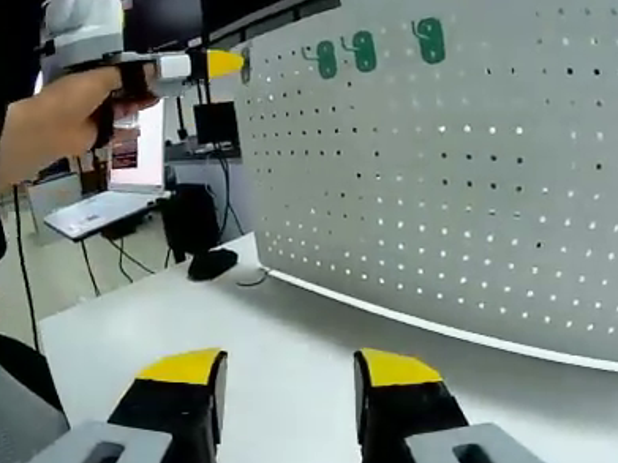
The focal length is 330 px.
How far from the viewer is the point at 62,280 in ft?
7.553

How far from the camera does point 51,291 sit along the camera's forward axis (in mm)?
2115

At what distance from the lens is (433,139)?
299 mm

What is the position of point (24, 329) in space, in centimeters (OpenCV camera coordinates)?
(-192.0, 75.5, 161.2)

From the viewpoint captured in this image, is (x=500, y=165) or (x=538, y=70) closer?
(x=538, y=70)

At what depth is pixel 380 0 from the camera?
27.3cm

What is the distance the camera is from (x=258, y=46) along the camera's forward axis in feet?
1.325

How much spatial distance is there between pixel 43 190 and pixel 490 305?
4457 millimetres

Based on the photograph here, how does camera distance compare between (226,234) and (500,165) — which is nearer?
(500,165)

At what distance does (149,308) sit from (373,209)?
0.366 meters

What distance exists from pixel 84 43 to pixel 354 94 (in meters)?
0.274

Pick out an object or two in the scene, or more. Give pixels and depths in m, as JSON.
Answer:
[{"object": "white table", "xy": [277, 361], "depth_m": 0.356}, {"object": "white pegboard", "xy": [514, 155], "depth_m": 0.250}]

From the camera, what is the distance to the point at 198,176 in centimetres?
274.8

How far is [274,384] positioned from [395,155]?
268 mm

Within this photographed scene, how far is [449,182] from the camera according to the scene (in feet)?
0.995

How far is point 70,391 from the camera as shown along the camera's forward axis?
11.31 inches

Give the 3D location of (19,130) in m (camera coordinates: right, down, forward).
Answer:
(-0.230, -0.074, 0.183)
